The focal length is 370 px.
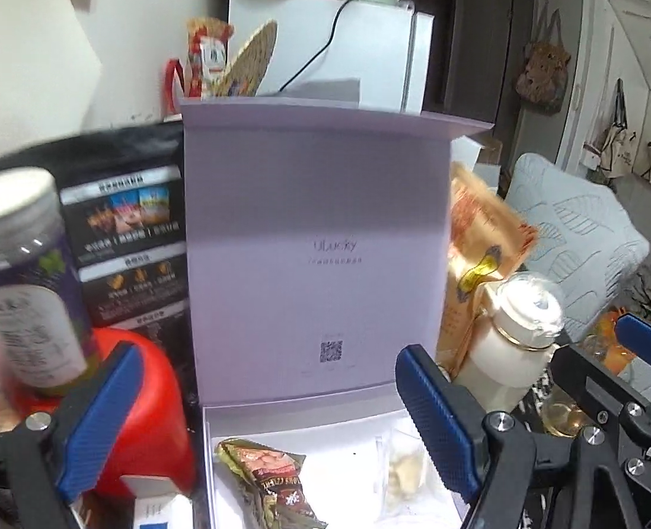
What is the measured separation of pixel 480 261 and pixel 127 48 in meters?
0.581

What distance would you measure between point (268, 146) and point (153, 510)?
0.859 ft

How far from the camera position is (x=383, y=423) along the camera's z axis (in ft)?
1.145

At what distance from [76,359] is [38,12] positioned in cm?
34.0

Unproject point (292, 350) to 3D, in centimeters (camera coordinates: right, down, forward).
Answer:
(-2.5, 6.9, 28.8)

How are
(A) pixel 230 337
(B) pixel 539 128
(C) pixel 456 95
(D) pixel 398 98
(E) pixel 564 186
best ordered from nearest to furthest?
(A) pixel 230 337 → (E) pixel 564 186 → (D) pixel 398 98 → (B) pixel 539 128 → (C) pixel 456 95

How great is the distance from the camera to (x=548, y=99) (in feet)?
5.400

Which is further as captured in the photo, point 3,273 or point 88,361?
point 88,361

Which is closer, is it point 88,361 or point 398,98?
point 88,361

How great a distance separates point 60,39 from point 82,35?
0.045 metres

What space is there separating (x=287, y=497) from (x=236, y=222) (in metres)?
0.212

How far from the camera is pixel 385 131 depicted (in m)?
0.270

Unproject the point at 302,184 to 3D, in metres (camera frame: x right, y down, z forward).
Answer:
(-0.016, -0.058, 0.261)

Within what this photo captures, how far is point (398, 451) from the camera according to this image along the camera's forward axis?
1.061 feet

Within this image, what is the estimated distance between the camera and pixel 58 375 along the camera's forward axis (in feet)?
0.466

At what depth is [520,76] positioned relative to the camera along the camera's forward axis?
1.788 m

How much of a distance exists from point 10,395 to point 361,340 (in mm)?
260

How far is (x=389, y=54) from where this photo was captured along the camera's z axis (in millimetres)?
778

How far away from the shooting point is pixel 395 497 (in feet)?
0.926

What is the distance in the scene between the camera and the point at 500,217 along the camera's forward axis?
0.300 metres

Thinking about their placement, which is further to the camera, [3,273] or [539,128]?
[539,128]

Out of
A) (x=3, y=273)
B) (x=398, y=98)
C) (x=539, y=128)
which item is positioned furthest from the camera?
(x=539, y=128)

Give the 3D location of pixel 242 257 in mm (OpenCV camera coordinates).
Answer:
(-60, -5, 259)
